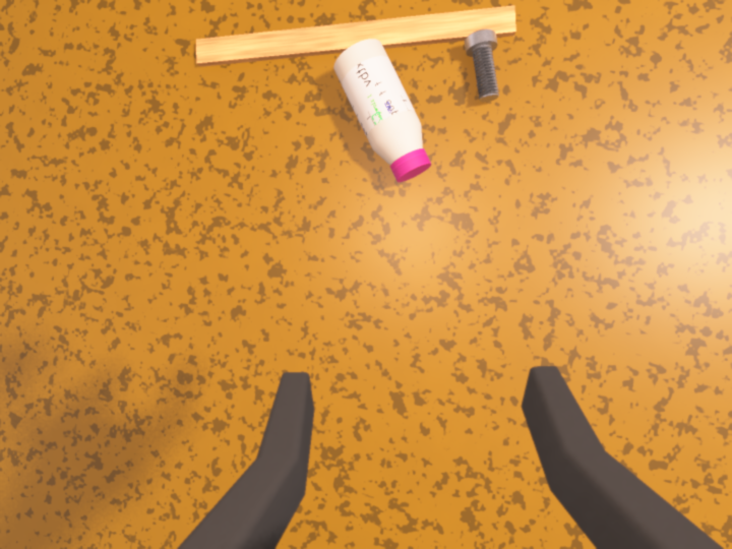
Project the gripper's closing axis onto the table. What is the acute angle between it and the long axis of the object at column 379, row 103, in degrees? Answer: 66°
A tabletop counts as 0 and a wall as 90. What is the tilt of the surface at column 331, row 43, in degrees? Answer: 0°
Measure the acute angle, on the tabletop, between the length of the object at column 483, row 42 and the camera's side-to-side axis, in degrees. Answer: 82°
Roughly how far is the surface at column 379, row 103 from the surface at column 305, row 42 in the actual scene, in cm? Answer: 10.1 cm
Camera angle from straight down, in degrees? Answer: 7°
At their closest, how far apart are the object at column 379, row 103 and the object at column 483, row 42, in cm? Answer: 5.1 cm
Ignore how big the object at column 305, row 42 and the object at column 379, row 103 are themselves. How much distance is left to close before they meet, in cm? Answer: 0.9 cm
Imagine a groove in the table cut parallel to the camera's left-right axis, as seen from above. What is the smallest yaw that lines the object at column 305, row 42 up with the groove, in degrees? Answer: 2°
